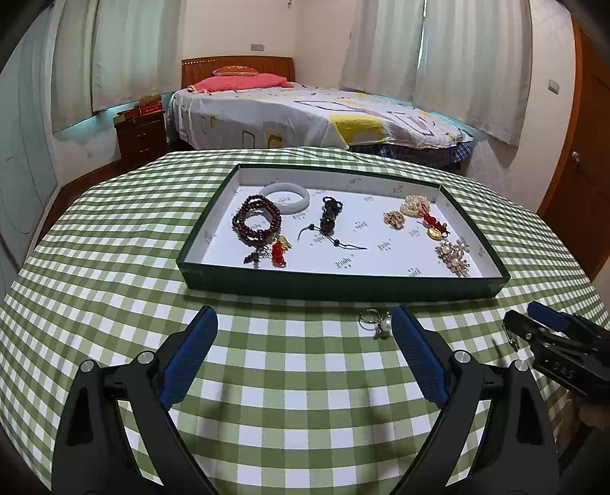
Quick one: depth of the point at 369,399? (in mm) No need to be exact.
131 millimeters

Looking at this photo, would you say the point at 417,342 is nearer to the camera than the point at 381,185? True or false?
true

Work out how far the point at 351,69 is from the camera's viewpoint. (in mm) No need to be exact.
1690 millimeters

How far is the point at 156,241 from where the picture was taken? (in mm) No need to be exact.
234 millimeters

